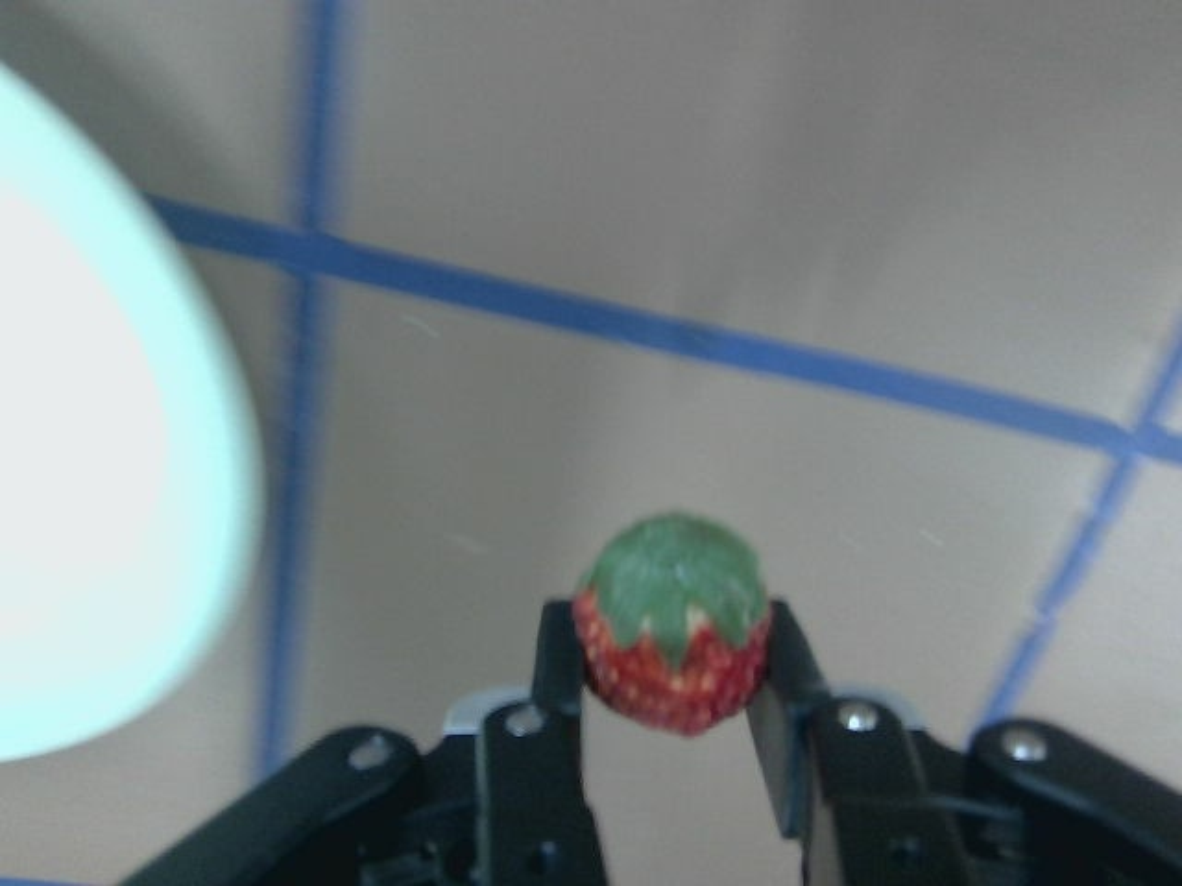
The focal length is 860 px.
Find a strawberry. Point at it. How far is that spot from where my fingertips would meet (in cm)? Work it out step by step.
Where the fingertips would meet: at (668, 650), depth ≈ 15.9 cm
Strawberry: at (671, 610), depth ≈ 13.1 cm
Forward = object depth - fingertip depth = 13.1 - 15.9 = -2.8 cm
Right of the fingertips ≈ -0.2 cm
Down from the fingertips ≈ -1.3 cm
Distance = √(forward² + right² + down²) = √((-2.8)² + (-0.2)² + (-1.3)²) = 3.1 cm
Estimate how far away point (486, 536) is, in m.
0.239
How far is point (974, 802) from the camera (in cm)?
10.1
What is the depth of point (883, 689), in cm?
27.5
